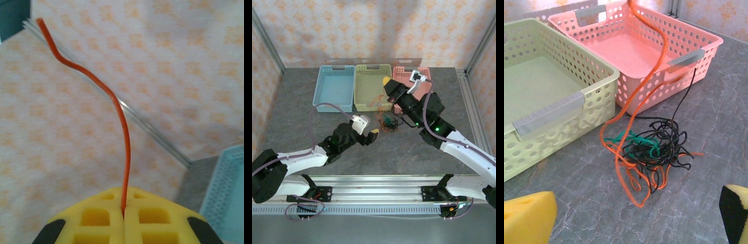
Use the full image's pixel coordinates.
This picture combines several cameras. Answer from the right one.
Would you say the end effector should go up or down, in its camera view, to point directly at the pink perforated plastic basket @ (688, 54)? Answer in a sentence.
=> It has to go up to point at the pink perforated plastic basket @ (688, 54).
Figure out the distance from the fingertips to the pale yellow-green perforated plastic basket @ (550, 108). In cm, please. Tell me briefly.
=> Close to 16.3cm.
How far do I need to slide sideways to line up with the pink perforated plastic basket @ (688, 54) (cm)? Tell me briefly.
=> 7.8cm right, roughly.
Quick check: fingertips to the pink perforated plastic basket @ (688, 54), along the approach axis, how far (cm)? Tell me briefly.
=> The pink perforated plastic basket @ (688, 54): 25.6cm.
